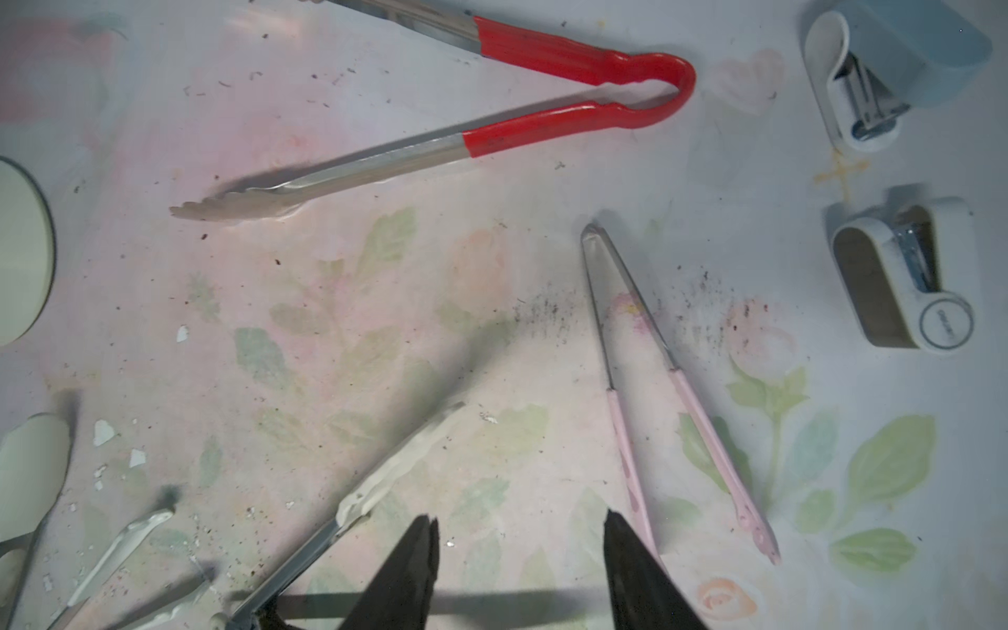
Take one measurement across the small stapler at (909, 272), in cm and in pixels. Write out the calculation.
True size ≈ 6.7 cm
Edges: (897, 213), (926, 349)
Size in the image = √((926 − 897)² + (349 − 213)²) = 139 px
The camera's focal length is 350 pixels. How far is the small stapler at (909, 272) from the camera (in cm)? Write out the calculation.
Depth = focal length × true size ÷ size in the image = 350 × 6.7 ÷ 139 = 16.9 cm
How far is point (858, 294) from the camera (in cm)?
18.3
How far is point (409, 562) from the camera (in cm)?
7.5
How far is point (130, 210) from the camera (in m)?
0.263
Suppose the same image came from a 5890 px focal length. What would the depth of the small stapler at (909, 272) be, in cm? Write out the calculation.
Depth = focal length × true size ÷ size in the image = 5890 × 6.7 ÷ 139 = 283.9 cm
